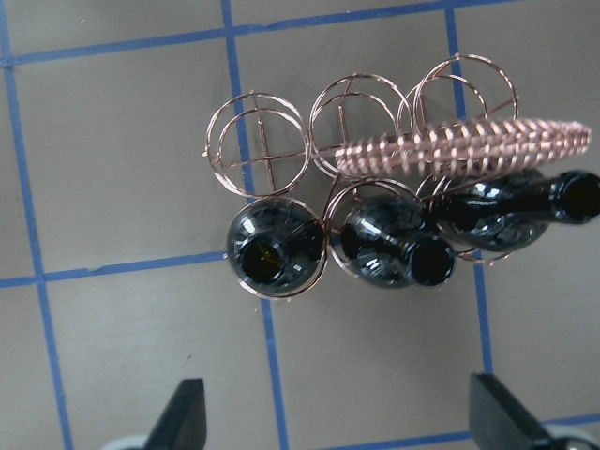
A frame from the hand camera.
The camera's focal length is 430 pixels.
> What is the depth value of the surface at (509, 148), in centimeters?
15.5 centimeters
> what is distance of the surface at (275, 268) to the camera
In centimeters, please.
22.2 centimeters
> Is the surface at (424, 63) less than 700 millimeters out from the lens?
yep
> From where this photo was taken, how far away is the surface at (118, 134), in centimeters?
46.8 centimeters
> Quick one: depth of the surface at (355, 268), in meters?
0.321 meters
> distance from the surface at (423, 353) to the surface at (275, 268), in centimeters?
32.4 centimeters
